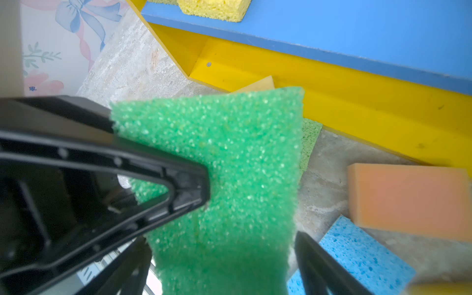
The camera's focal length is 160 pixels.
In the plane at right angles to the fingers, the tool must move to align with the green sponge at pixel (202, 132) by 0.008 m to the left and 0.060 m up.
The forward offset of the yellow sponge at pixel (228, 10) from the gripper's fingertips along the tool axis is 0.133 m.
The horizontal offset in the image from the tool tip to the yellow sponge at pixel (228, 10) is 0.008 m to the right.
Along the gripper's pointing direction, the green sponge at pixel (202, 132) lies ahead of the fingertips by 0.006 m.
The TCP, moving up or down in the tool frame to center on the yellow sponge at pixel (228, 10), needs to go 0.126 m up.
